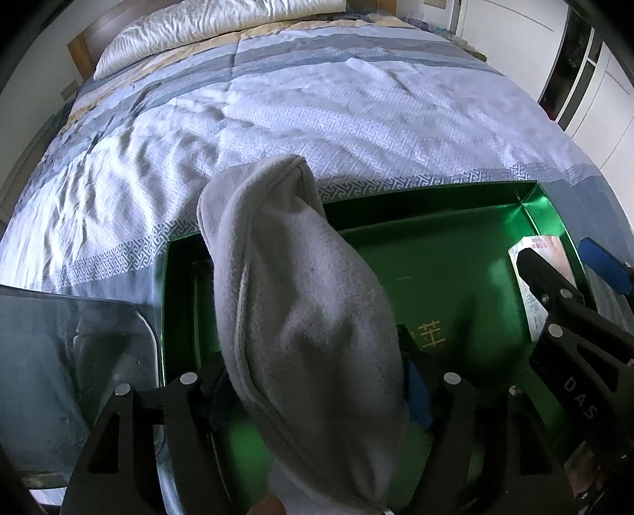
### what is distance of point (251,304) to the camera
(in cm) No need to be exact.
8 cm

### What distance separates the grey towel at (300,309) from the camera (cm)? No need to be exact.
8 cm

### Of the two, point (328,372) and point (472,133), which is closest to the camera?
Point (328,372)

### How much distance separates the camera from point (413,168) (cm)? No need to be exact.
18 cm

### Judge whether point (254,370) lies more than 16 cm away from the camera.
No

### Point (406,93) from the grey towel at (300,309), distance (cm)? No need to be exact.
30 cm

### Which has the larger depth value, point (213,346) or point (406,93)?
Point (406,93)

### Quick check: how far is point (472,133) from point (328,372) (cm)? No need to be exact.
28 cm

